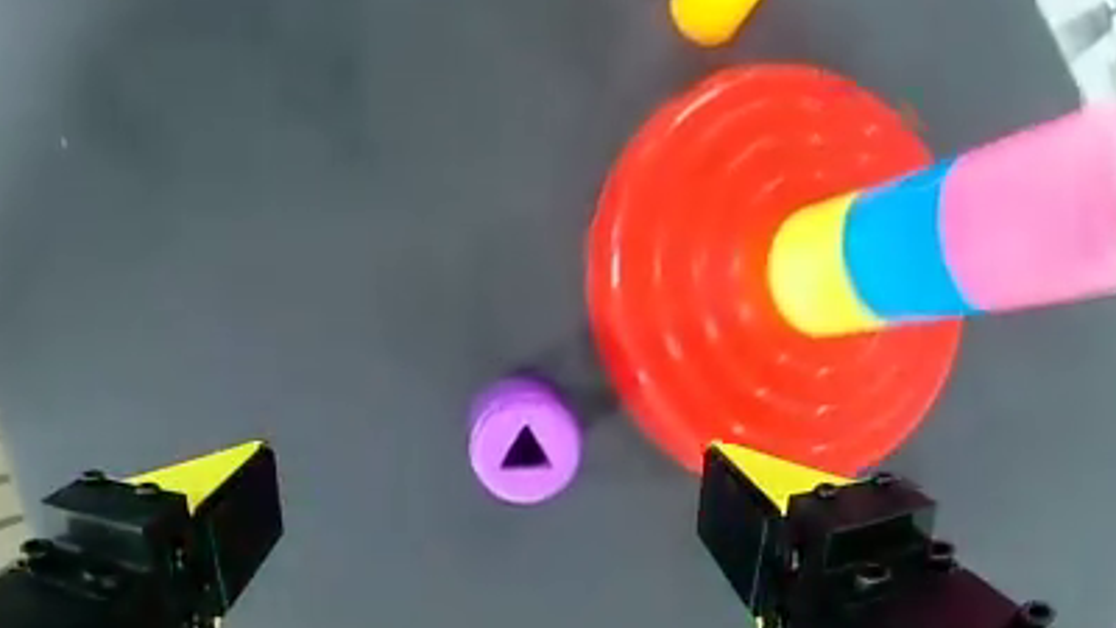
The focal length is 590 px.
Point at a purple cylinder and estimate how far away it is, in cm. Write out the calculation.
Position in the image: (523, 425)
Endpoints: (470, 440), (578, 440)
Apparent span = 578 - 470 = 108 px
Actual span ≈ 3.0 cm
Distance from the camera = focal length × actual span / apparent span = 590 × 3.0 / 108 = 16.4 cm
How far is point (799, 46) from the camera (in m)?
0.23
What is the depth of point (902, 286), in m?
0.12
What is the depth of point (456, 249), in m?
0.22
